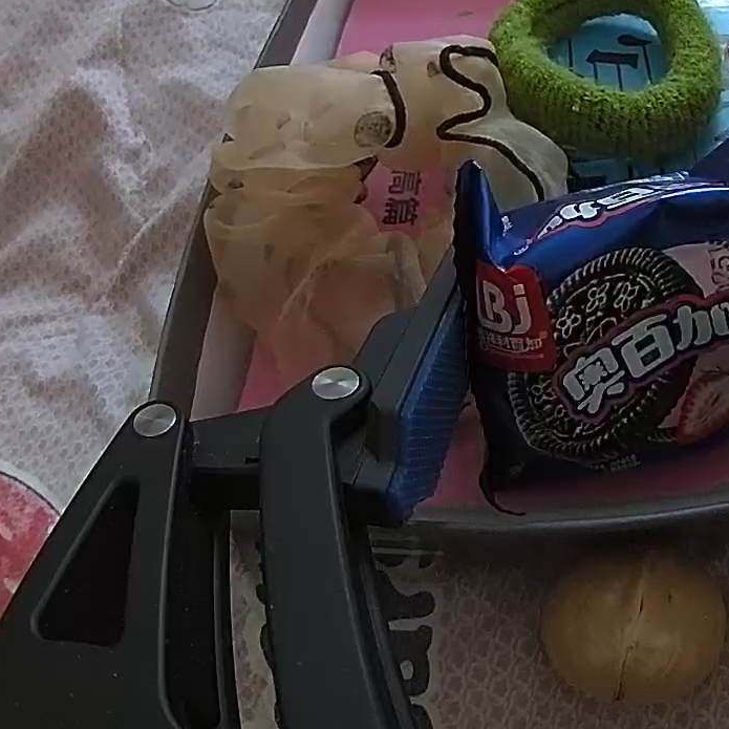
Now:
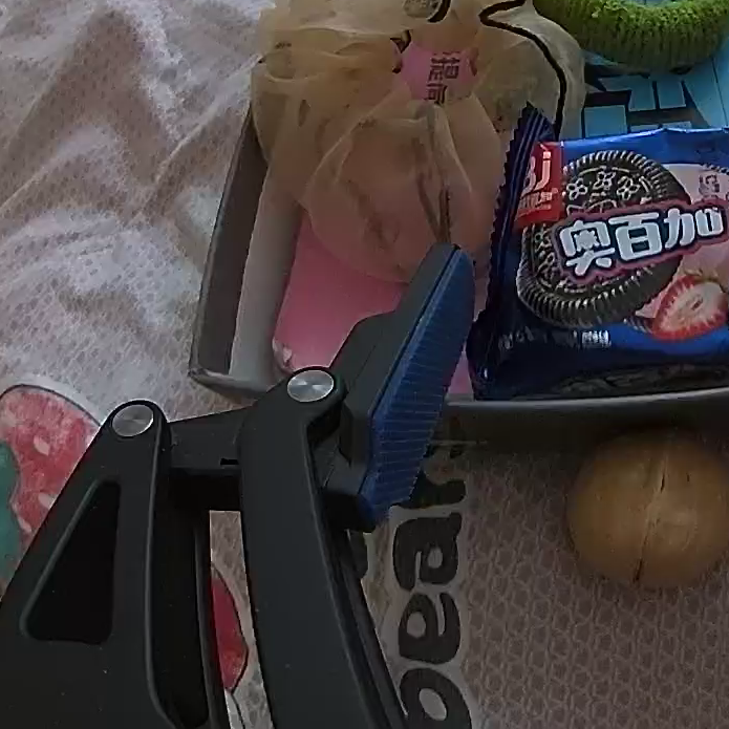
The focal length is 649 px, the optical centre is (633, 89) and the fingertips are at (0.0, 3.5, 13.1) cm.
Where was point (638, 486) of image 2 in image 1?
[614, 608]
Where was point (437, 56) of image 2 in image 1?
[399, 172]
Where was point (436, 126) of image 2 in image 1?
[406, 262]
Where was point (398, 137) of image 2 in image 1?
[367, 275]
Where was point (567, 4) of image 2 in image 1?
[544, 98]
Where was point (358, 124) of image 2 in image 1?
[321, 263]
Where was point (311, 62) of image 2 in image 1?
[264, 202]
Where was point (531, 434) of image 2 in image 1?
[503, 548]
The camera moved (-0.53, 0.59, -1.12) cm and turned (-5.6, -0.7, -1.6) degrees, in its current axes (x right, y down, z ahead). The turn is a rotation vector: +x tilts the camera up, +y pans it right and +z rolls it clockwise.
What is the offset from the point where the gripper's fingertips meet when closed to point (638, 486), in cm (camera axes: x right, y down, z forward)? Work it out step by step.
In image 1: (614, 608)
Lens distortion: too large to triangulate
Depth ≈ 10.1 cm
Right of the camera ≈ 0.1 cm
Down from the camera ≈ 7.1 cm
From the fingertips = (right, down, depth) − fingertips = (0.1, 7.1, 10.1) − (0.0, 3.5, 13.1) = (0.1, 3.6, -3.0) cm
If I closed now, would that point be between the fingertips? no
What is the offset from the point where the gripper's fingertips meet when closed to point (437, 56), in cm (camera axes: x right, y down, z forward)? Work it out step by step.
In image 1: (399, 172)
Lens distortion: too large to triangulate
Depth ≈ 15.1 cm
Right of the camera = (x − centre x) × depth / focal length = (437 − 633) × 15.1 / 649 = -4.6 cm
Down from the camera = (y − centre y) × depth / focal length = (56 − 89) × 15.1 / 649 = -0.8 cm
From the fingertips = (right, down, depth) − fingertips = (-4.6, -0.8, 15.1) − (0.0, 3.5, 13.1) = (-4.6, -4.3, 2.0) cm
If I closed now, would that point be between the fingertips? no
